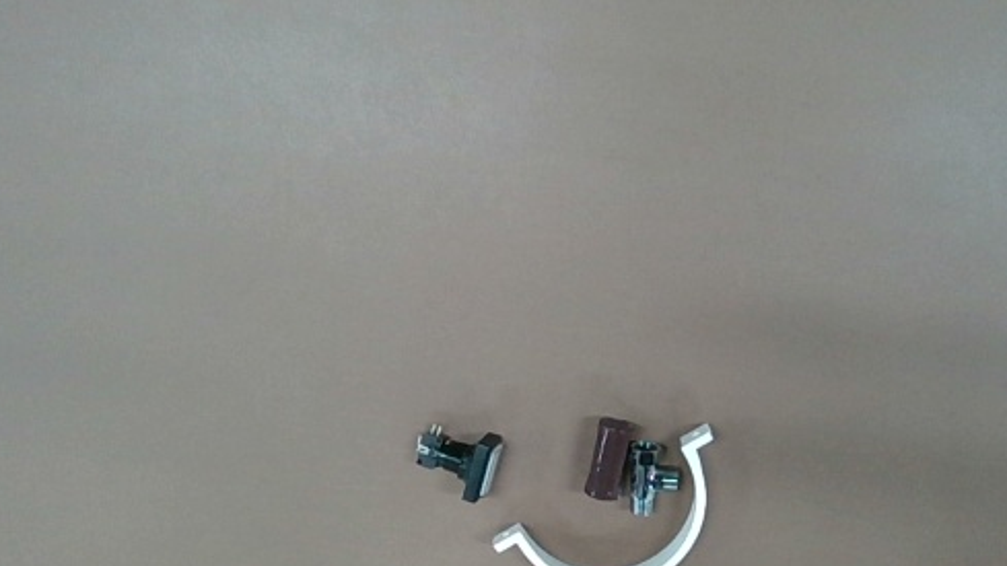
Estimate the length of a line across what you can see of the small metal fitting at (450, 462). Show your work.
Real span ≈ 6.5 cm
Opposite edges: (416, 457), (494, 469)
Span in pixels = √((494 - 416)² + (469 - 457)²) = 79 px
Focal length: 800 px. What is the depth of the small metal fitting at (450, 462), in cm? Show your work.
Distance from the camera = focal length · real span / span in pixels = 800 · 6.5 / 79 = 65.8 cm
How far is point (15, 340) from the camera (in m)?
0.645
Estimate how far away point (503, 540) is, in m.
0.651
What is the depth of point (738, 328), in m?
0.623
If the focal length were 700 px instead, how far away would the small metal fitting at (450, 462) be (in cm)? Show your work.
Distance from the camera = focal length · real span / span in pixels = 700 · 6.5 / 79 = 57.6 cm
